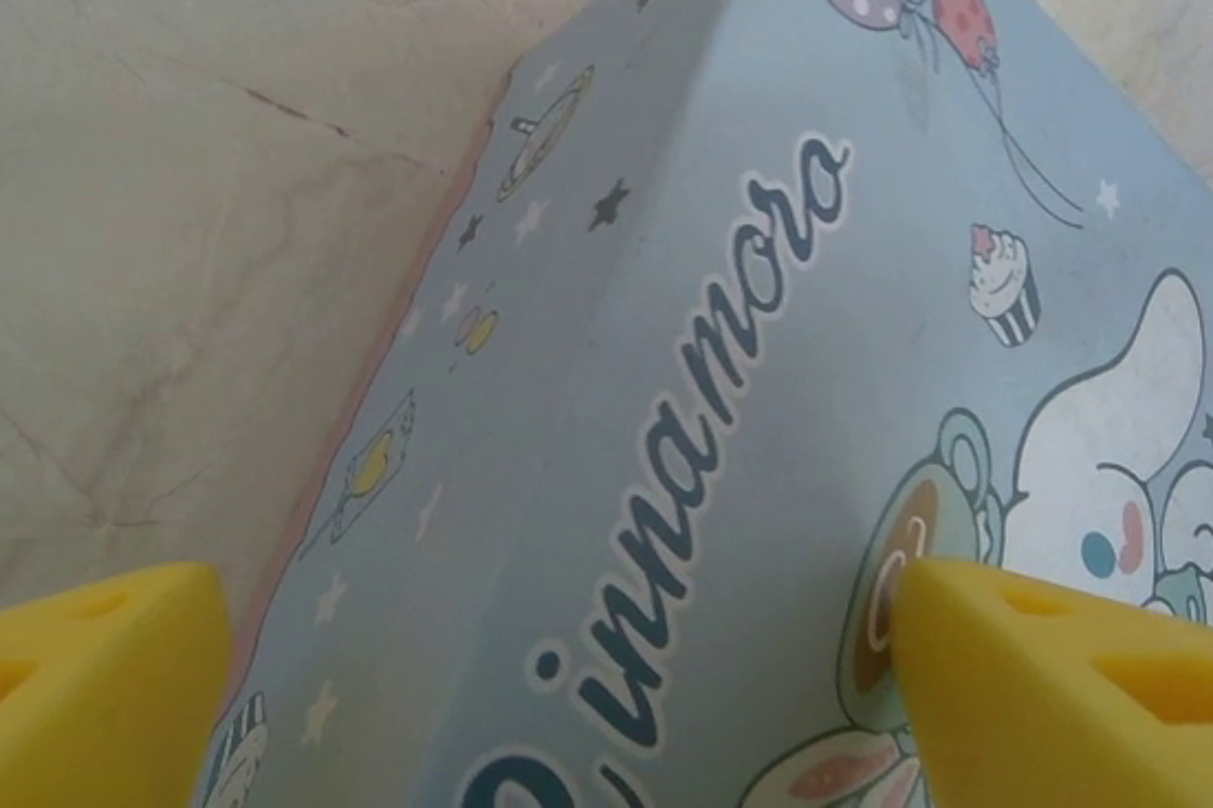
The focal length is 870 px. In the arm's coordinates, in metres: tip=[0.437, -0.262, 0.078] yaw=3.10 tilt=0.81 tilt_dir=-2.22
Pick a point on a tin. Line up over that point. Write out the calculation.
Tin: at (806, 390)
Spot straight below the gripper: (558, 609)
Offset right in the picture ~ 0.019 m
Offset up in the picture ~ 0.023 m
Picture right, in the arm's axes = (cos(yaw), sin(yaw)) = (cos(3.10), sin(3.10)) = (-0.999, 0.042)
Picture up, in the arm's axes = (-sin(yaw), cos(yaw)) = (-0.042, -0.999)
Move = offset right * picture right + offset up * picture up = 0.019 * (-0.999, 0.042) + 0.023 * (-0.042, -0.999) = (-0.020, -0.022) m
Target = tip + move = (0.437, -0.262) + (-0.020, -0.022) = (0.417, -0.284) m
Distance to move = sqrt((-0.020)**2 + (-0.022)**2) = 0.030 m
Lined up before the move (within 0.02 m)? 0.030 >= 0.02, so no
